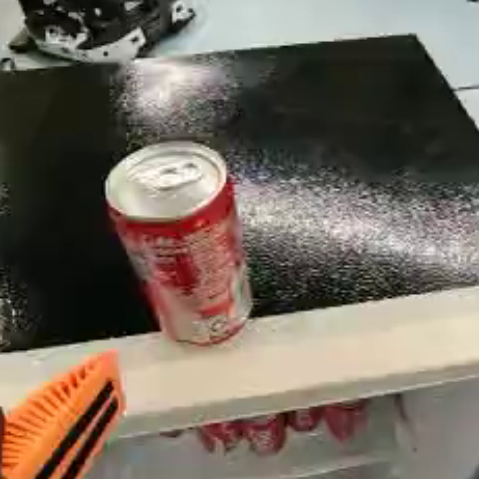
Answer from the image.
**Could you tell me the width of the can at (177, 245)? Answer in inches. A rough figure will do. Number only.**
2

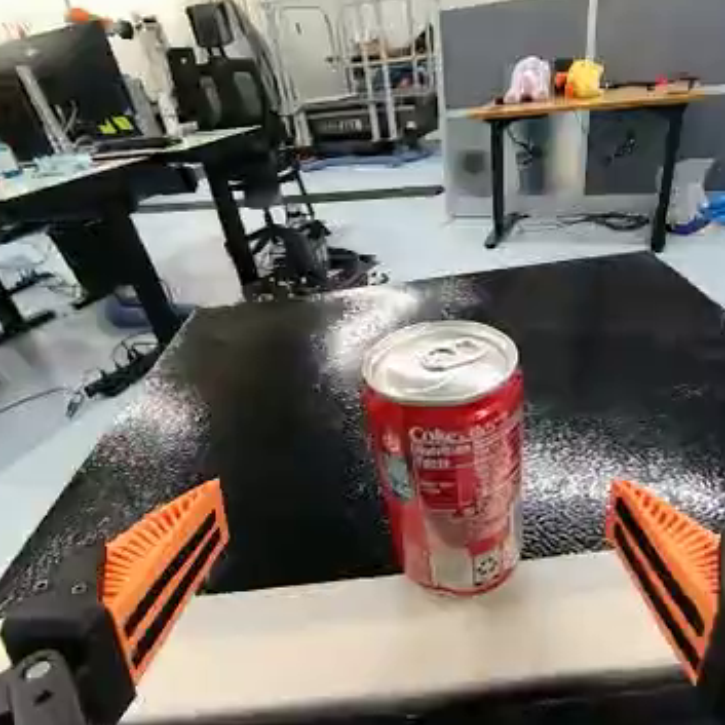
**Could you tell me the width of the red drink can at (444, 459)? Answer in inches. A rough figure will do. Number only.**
2

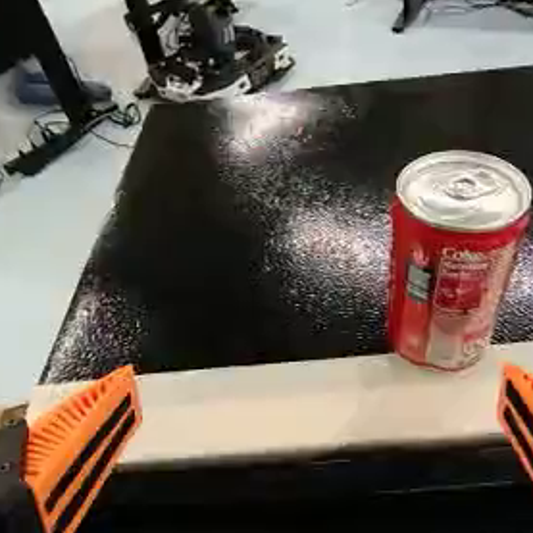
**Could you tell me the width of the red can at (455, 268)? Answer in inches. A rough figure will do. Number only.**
2

